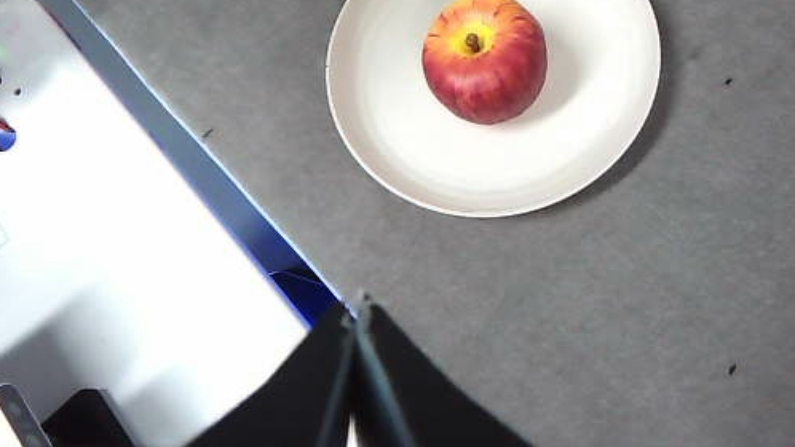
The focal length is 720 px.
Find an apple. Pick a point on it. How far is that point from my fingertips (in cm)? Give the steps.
Where the fingertips would meet: at (363, 317), depth ≈ 13.4 cm
Apple: at (486, 56), depth ≈ 39.4 cm
Ahead = object depth - fingertip depth = 39.4 - 13.4 = 26.0 cm
Right of the fingertips ≈ 6.7 cm
Down from the fingertips ≈ -9.2 cm
Straight-line distance = sqrt(ahead^2 + right^2 + down^2) = sqrt(26.0^2 + 6.7^2 + (-9.2)^2) = 28.4 cm
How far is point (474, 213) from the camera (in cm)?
42.0
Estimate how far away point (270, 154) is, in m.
0.479
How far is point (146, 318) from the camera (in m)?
0.461
